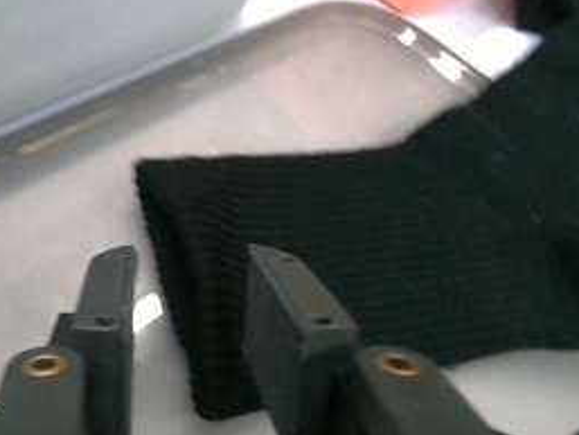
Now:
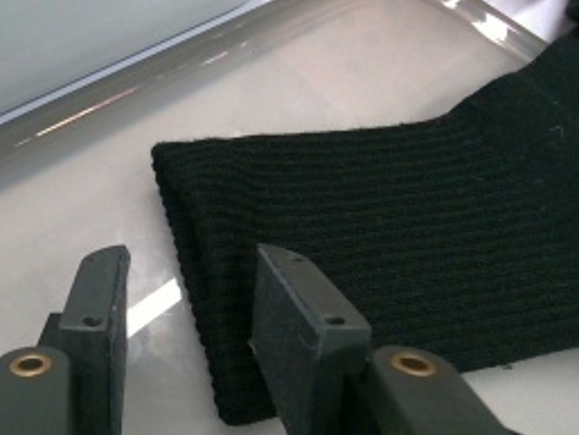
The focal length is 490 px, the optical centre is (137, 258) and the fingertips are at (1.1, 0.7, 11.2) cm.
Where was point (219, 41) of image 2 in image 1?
[196, 66]
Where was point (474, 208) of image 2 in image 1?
[423, 226]
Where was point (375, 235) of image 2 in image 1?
[336, 249]
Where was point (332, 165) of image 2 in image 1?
[299, 184]
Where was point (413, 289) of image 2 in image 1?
[370, 299]
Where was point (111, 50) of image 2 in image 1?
[94, 73]
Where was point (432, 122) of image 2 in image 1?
[389, 148]
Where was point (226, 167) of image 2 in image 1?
[205, 183]
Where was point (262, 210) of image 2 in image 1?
[237, 224]
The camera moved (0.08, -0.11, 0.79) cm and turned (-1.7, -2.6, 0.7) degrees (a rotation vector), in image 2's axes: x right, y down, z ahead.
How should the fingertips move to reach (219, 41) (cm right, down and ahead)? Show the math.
Same point in image 1: (196, 66)
Lens distortion: small
With the camera's turn undone = (196, 66) rotated by (1.7, 2.6, -0.7) degrees = (217, 47)
Shift in y = 47 − 41 = 6 px, too small to triangulate
Estimated depth ≈ 16.9 cm
Right of the camera = (x − centre x) × depth ÷ focal length = (219 − 137) × 16.9 ÷ 490 = 2.8 cm
Down from the camera = (y − centre y) × depth ÷ focal length = (41 − 258) × 16.9 ÷ 490 = -7.5 cm
From the fingertips = (right, down, depth) − fingertips = (2.8, -7.5, 16.9) − (1.1, 0.7, 11.2) = (1.7, -8.2, 5.7) cm
Between the fingers? no
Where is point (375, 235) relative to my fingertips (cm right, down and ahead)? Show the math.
Same point in image 1: (336, 249)
Lens distortion: small
With the camera's turn undone = (336, 249) rotated by (1.7, 2.6, -0.7) degrees = (362, 231)
Shift in x = 362 − 375 = -13 px
Pixels from centre = 362 − 137 = 225 px
Depth = (focal length × move right − pixels from centre × move ahead) ÷ shift = (490 × 0.08 − 225 × 0.79) ÷ (-13) = (39.2 − 177.75) ÷ (-13) = -138.55 ÷ (-13) = 10.7 cm
Right of the camera = (x − centre x) × depth ÷ focal length = (375 − 137) × 10.7 ÷ 490 = 5.2 cm
Down from the camera = (y − centre y) × depth ÷ focal length = (235 − 258) × 10.7 ÷ 490 = -0.5 cm
From the fingertips = (right, down, depth) − fingertips = (5.2, -0.5, 10.7) − (1.1, 0.7, 11.2) = (4.1, -1.2, -0.5) cm
Between the fingers? maybe
